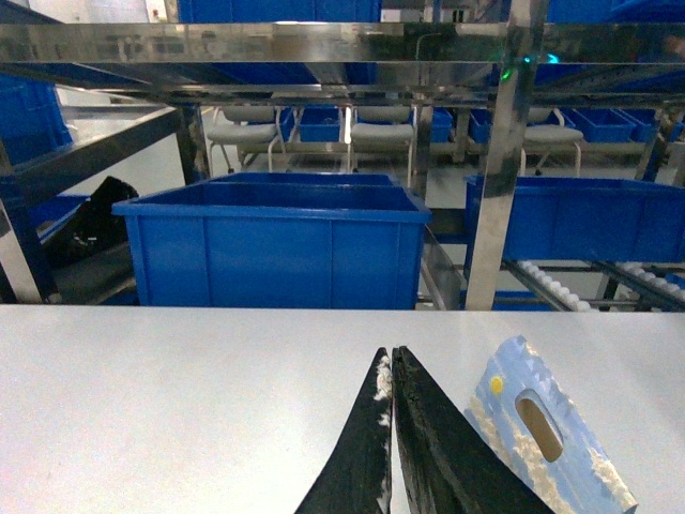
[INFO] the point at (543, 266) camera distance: 46.2 in
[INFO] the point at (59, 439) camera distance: 16.3 in
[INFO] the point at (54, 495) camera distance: 14.4 in
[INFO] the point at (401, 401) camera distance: 3.5 in
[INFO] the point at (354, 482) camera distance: 2.5 in
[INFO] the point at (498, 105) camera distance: 18.8 in
